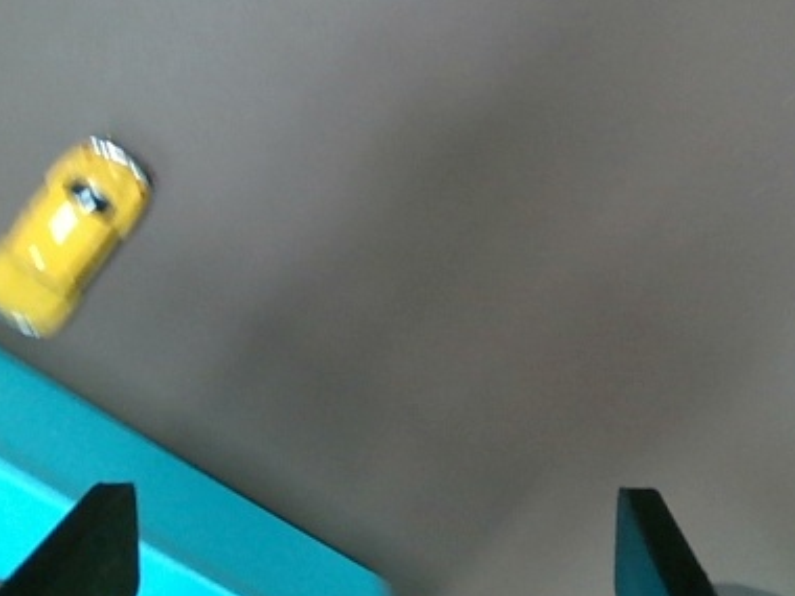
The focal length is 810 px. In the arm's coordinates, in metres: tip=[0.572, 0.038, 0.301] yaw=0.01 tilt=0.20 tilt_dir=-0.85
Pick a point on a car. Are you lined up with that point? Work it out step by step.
Car: at (63, 237)
Where the gripper would land: (345, 208)
Offset right in the picture ≈ -0.125 m
Offset up in the picture ≈ -0.001 m
Picture right, in the arm's axes = (cos(yaw), sin(yaw)) = (cos(0.01), sin(0.01)) = (1.000, 0.010)
Picture up, in the arm's axes = (-sin(yaw), cos(yaw)) = (-0.010, 1.000)
Move = offset right × picture right + offset up × picture up = -0.125 × (1.000, 0.010) + (-0.001) × (-0.010, 1.000) = (-0.125, -0.002) m
New position = tip + move = (0.572, 0.038) + (-0.125, -0.002) = (0.447, 0.036) m
Distance to move = √((-0.125)² + (-0.002)²) = 0.125 m
Lined up (within 0.02 m)? 0.125 ≥ 0.02, so no
